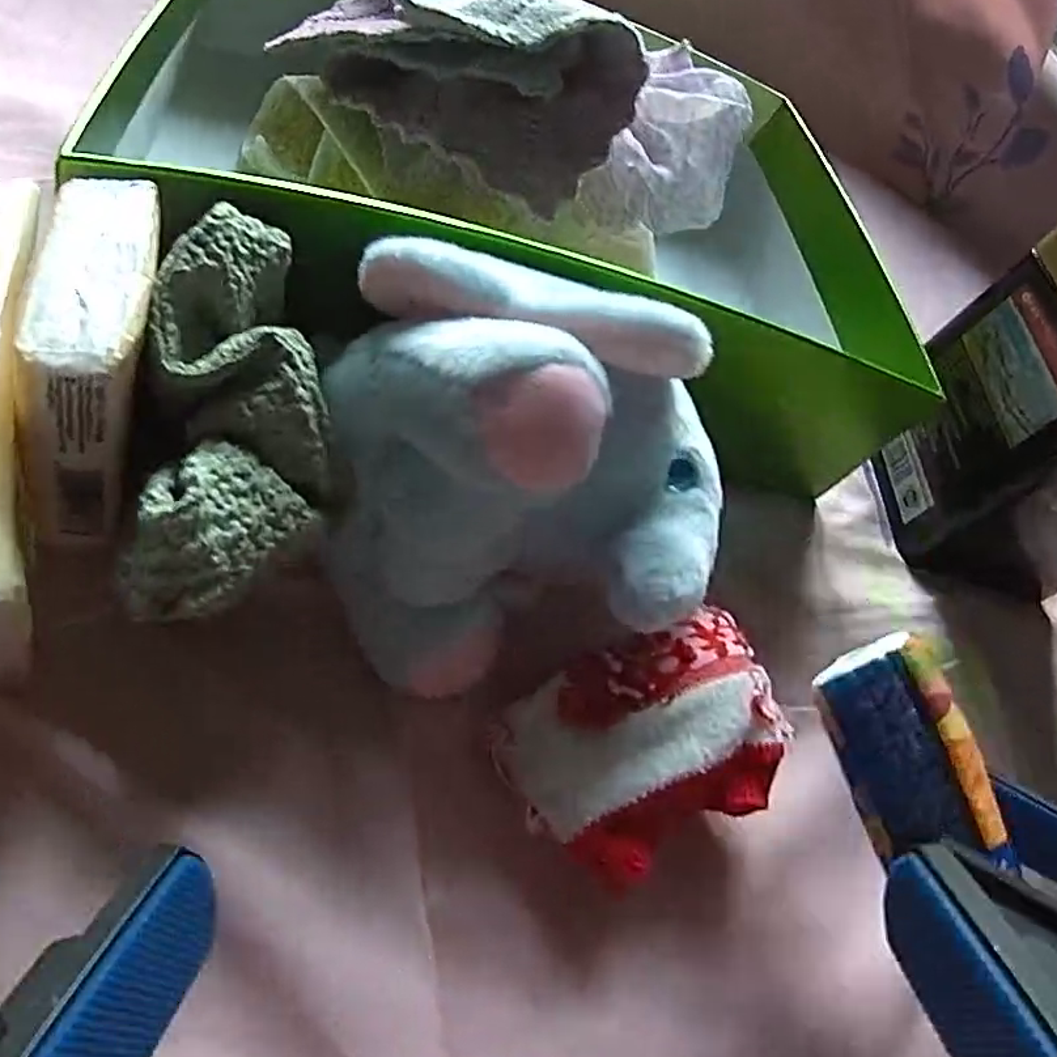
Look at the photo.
Based on the photo, the length of the red-and-white sock is estimated at 7 cm.
The real-world width of the red-and-white sock is close to 5 cm.
From the look of it, the red-and-white sock is 18 cm from the camera.
